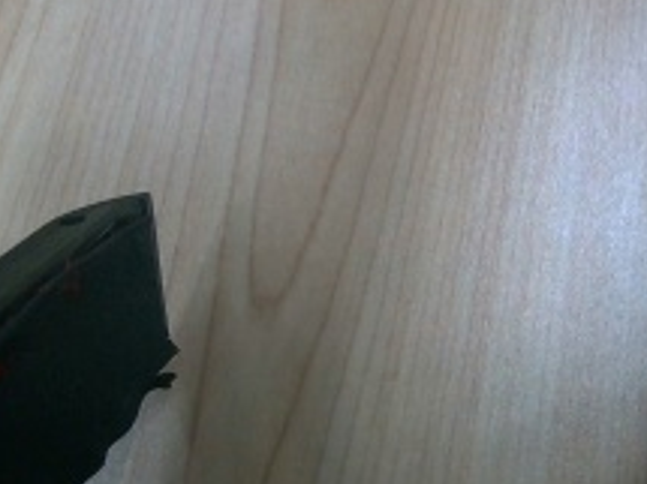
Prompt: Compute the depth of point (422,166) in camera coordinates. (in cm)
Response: 10.8 cm

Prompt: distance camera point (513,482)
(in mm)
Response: 96 mm

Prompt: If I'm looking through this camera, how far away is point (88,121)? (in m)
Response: 0.117 m

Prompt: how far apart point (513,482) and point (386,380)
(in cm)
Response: 2.4 cm

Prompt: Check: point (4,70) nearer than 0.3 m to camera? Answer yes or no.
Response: yes

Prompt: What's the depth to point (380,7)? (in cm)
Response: 11.6 cm

